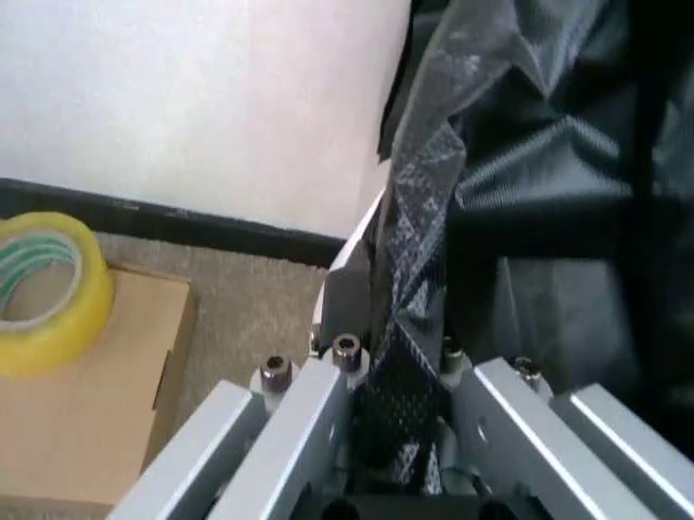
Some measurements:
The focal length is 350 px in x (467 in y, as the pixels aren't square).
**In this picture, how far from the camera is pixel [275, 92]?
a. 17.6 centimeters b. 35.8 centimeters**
b. 35.8 centimeters

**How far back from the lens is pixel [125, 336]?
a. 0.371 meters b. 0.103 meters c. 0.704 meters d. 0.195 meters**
a. 0.371 meters

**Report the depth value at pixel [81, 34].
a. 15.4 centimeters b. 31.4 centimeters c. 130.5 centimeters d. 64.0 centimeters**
b. 31.4 centimeters

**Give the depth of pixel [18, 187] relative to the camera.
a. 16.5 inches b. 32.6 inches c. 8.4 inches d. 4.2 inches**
a. 16.5 inches

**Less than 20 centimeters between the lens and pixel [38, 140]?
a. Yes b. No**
b. No

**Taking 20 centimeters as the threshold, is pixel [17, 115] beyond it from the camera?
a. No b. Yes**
b. Yes

